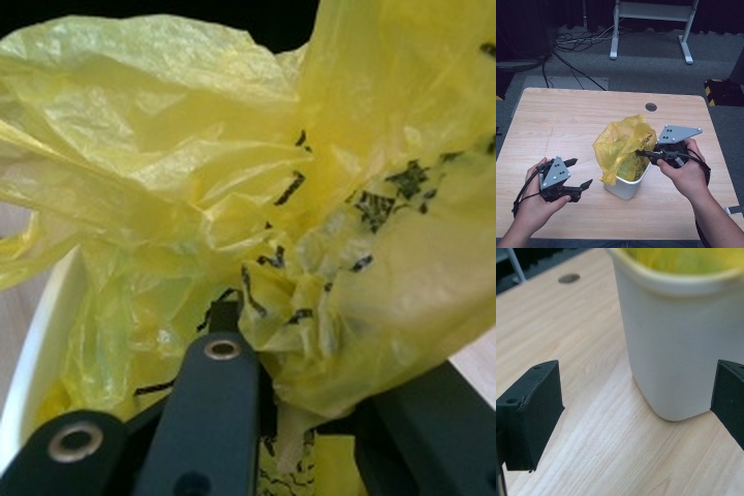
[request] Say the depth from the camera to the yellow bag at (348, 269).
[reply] 7 cm from the camera.
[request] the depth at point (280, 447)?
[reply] It's about 8 cm away.
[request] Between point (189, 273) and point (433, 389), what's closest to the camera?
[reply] Point (433, 389) is nearer.
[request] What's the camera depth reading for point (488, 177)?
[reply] Depth: 5 cm.
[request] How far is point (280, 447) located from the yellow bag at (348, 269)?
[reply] 4 cm or so.
